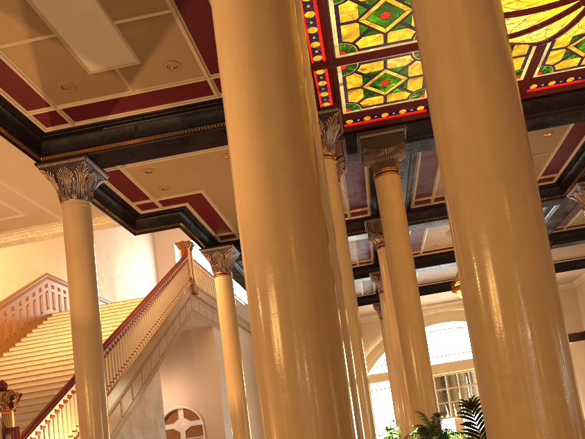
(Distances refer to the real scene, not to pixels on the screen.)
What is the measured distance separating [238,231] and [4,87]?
5733 mm

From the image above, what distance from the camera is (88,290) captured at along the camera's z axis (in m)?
7.58

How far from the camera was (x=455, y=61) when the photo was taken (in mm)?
2418

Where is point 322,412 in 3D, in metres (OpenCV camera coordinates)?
(0.11, 0.68, 2.06)

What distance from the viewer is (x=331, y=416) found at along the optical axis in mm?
2063

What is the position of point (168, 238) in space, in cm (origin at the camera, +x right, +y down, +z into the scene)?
(-524, 84, 2636)

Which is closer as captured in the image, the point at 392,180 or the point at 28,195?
the point at 392,180

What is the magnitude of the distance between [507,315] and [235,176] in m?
1.17

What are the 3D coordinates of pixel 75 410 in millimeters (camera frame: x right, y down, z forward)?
(-3330, 2940, 9169)

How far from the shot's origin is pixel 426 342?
7584 mm

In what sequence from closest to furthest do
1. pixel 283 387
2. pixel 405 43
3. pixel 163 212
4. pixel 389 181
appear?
pixel 283 387, pixel 405 43, pixel 389 181, pixel 163 212

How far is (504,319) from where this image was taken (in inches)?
81.4

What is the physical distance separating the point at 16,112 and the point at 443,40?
20.5ft

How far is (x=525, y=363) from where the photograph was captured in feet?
6.55

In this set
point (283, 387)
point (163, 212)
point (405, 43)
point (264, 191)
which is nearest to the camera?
point (283, 387)

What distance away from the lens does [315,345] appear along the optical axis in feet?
7.03

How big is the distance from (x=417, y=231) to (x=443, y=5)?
11.6 meters

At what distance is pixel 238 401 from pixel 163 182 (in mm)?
4223

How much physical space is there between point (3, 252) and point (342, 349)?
14.8m

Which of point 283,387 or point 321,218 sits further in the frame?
point 321,218

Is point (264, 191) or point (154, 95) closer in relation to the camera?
point (264, 191)

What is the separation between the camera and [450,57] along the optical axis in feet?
7.99

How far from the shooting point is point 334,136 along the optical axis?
7787mm
